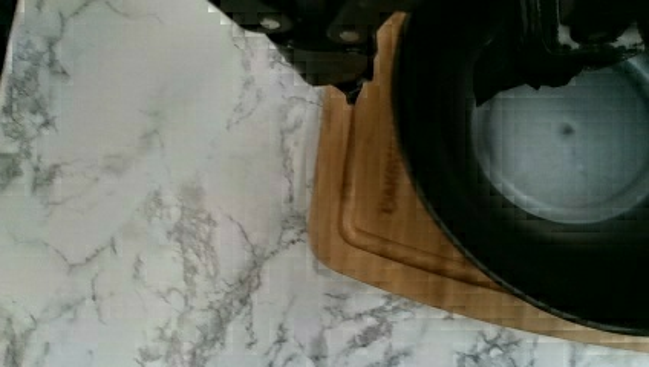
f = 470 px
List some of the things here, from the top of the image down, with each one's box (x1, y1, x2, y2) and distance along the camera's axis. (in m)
- black pot: [393, 2, 649, 335], 0.228 m
- wooden cutting board: [309, 14, 649, 352], 0.236 m

